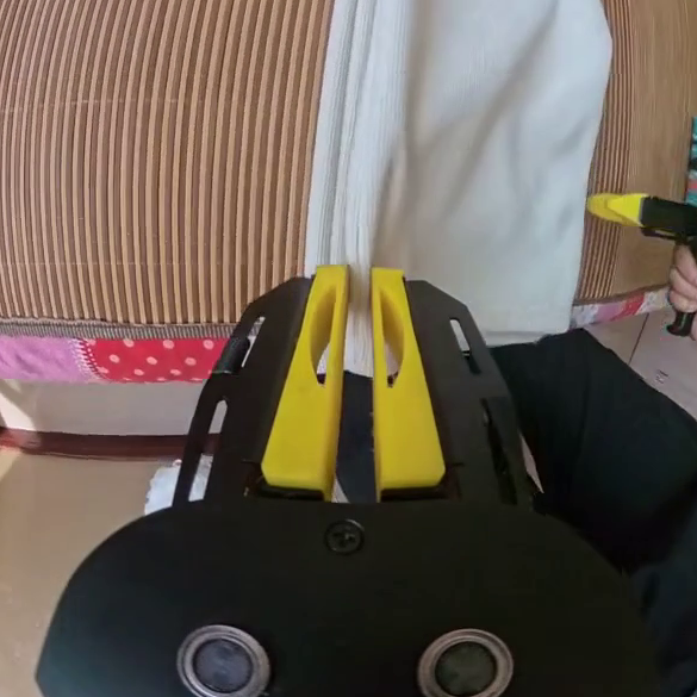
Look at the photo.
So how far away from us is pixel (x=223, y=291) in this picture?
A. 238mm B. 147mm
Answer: A. 238mm
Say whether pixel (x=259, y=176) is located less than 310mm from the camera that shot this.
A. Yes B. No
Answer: A. Yes
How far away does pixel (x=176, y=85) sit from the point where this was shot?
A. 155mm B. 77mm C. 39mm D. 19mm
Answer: A. 155mm
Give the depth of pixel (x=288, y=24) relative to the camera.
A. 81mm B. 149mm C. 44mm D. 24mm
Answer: B. 149mm
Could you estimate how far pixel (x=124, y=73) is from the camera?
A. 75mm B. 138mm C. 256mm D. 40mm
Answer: B. 138mm
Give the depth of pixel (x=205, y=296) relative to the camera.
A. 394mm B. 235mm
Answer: B. 235mm
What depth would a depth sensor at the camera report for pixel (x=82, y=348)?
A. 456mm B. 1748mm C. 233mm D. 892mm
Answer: C. 233mm
